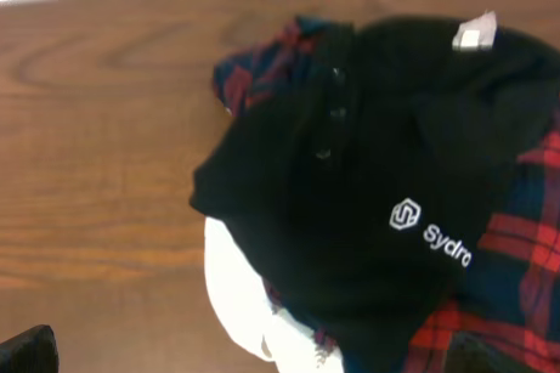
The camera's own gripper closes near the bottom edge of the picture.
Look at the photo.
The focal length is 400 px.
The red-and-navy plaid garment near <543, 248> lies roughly 26.8 centimetres from the fingertips.
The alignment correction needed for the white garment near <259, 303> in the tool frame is 0.7 centimetres right and 12.9 centimetres down.
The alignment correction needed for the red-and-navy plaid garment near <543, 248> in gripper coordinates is 20.2 centimetres right and 6.0 centimetres down.
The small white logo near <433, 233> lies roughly 21.6 centimetres from the fingertips.
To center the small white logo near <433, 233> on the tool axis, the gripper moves 12.5 centimetres right and 5.1 centimetres down.
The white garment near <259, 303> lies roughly 23.5 centimetres from the fingertips.
